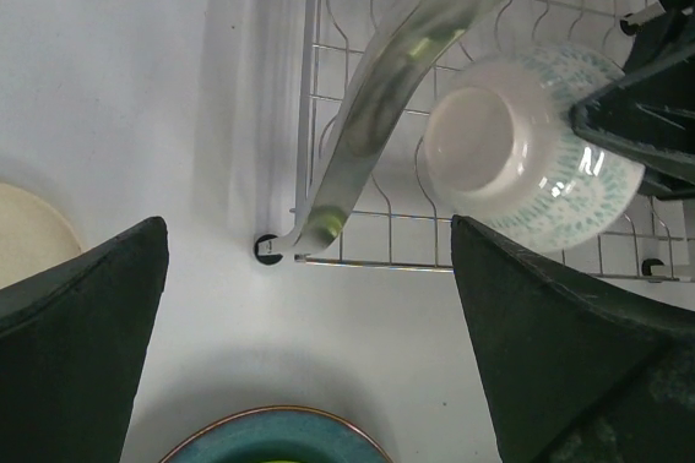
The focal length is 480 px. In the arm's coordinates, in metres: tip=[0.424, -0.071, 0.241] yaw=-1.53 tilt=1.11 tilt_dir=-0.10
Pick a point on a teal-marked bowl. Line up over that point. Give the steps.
Teal-marked bowl: at (495, 151)
Where the gripper would land: (235, 257)
Error right in the image: about 0.095 m
Error up in the image: about 0.038 m
Image right, in the arm's axes = (cos(yaw), sin(yaw)) = (cos(-1.53), sin(-1.53)) = (0.041, -0.999)
Image up, in the arm's axes = (-sin(yaw), cos(yaw)) = (0.999, 0.041)
Move = error right * image right + error up * image up = 0.095 * (0.041, -0.999) + 0.038 * (0.999, 0.041) = (0.042, -0.093) m
New position = tip + move = (0.424, -0.071) + (0.042, -0.093) = (0.466, -0.164) m
Length of the move = sqrt(0.042^2 + (-0.093)^2) = 0.102 m
Already lined up (within 0.02 m)? 0.102 >= 0.02, so no
